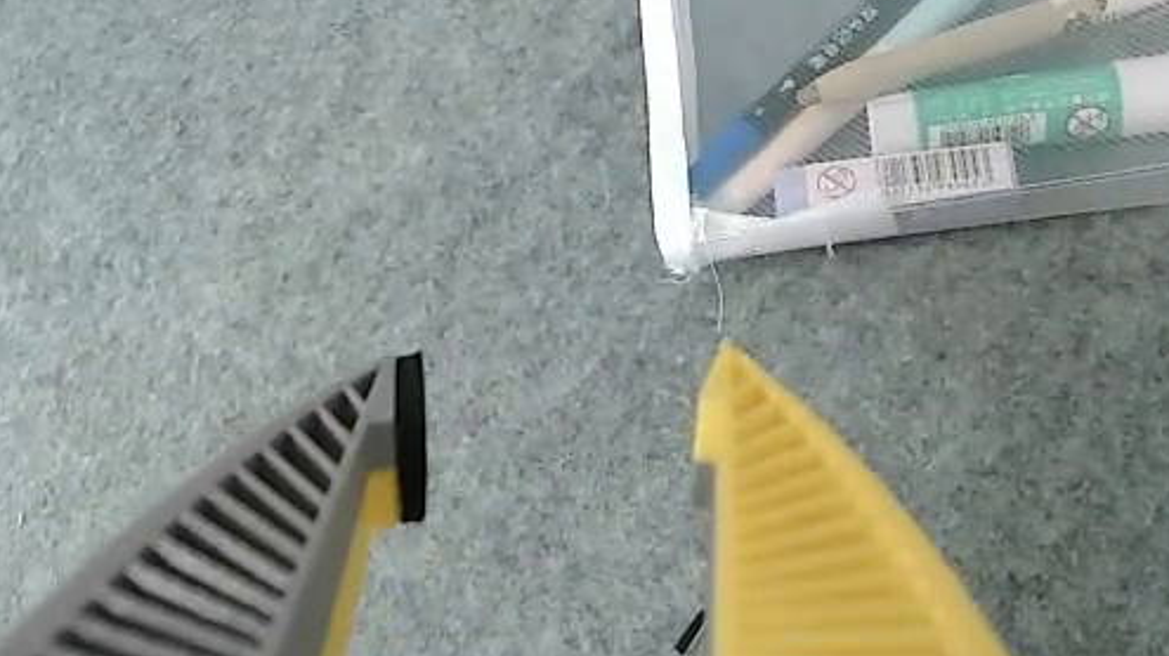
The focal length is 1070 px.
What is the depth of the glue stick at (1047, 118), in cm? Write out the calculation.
Physical size: about 2.0 cm
Edges: (1041, 72), (1051, 145)
Size in the image = sqrt((1051 - 1041)^2 + (145 - 72)^2) = 74 px
Depth = focal length * physical size / size in the image = 1070 * 2.0 / 74 = 28.9 cm
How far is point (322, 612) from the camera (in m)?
0.09
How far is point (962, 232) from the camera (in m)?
0.29
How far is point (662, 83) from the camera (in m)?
0.33
